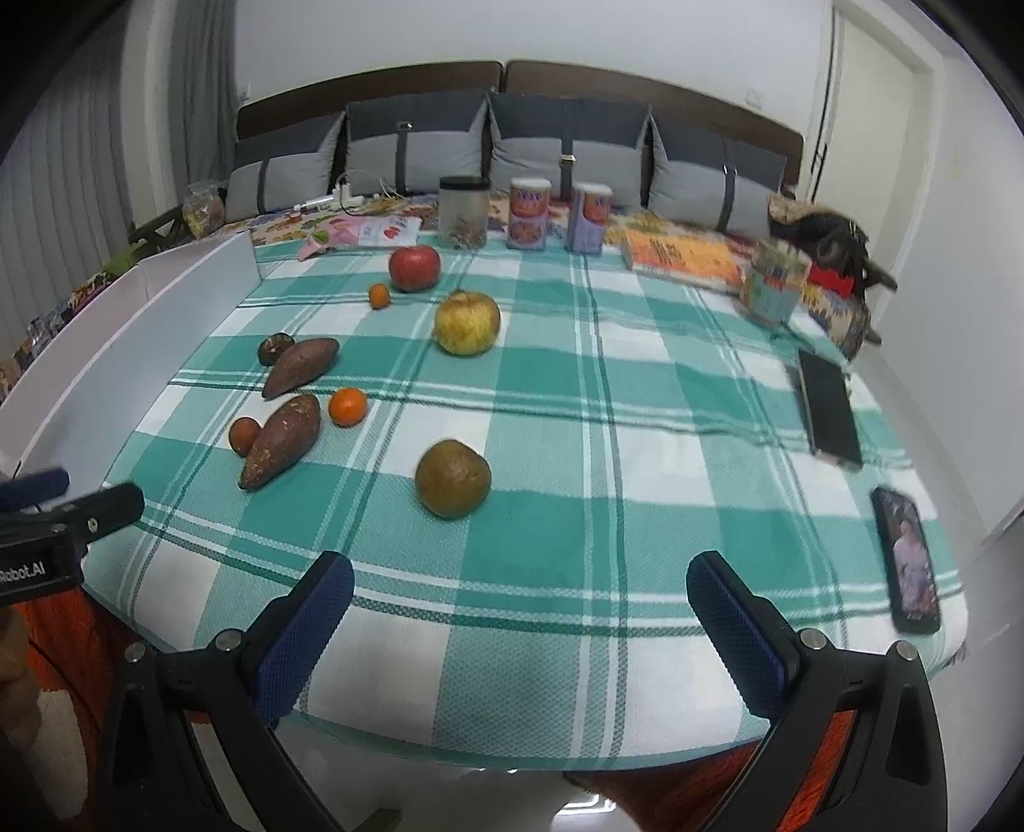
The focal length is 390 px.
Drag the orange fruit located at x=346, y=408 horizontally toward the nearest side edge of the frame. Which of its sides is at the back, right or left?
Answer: right
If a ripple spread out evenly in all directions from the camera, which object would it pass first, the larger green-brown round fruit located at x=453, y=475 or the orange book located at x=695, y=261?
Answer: the larger green-brown round fruit
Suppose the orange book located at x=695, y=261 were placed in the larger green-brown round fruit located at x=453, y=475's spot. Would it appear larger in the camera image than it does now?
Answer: yes
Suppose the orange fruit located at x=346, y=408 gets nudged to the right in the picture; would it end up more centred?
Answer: yes
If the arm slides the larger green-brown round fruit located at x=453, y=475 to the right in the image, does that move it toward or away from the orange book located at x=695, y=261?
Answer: toward
